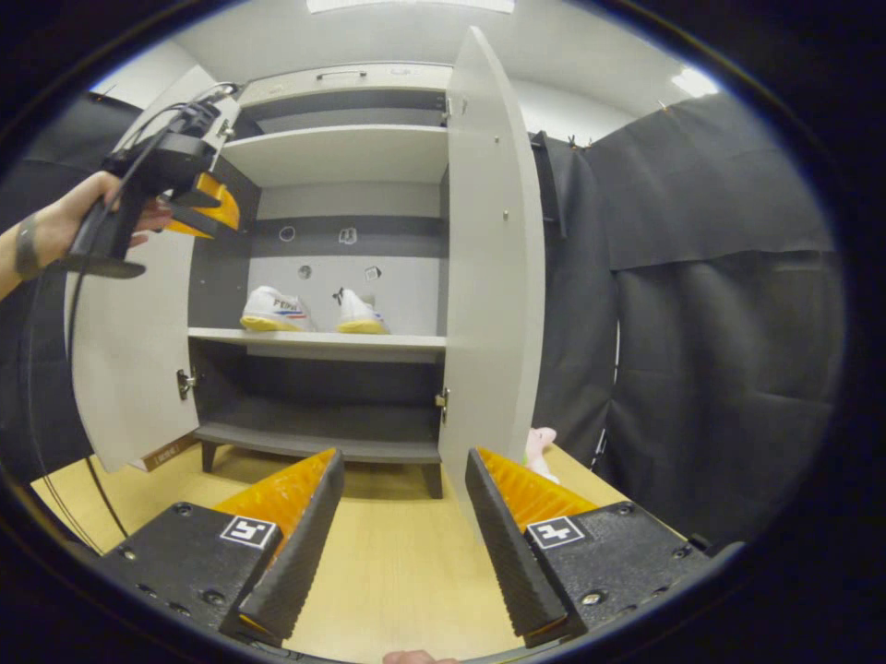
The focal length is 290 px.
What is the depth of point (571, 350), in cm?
93.5
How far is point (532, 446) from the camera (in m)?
0.616
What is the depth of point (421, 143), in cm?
47.2
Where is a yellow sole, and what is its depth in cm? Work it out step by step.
Location: (360, 326)
Edges: (338, 326), (384, 327)
Size in pixels = √((384 − 338)² + (327 − 326)²) = 46 px
Physical size ≈ 7.3 cm
Distance from the camera = focal length × physical size ÷ size in pixels = 290 × 7.3 ÷ 46 = 46.0 cm
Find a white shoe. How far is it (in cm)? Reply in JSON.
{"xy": [274, 312], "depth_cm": 44.0}
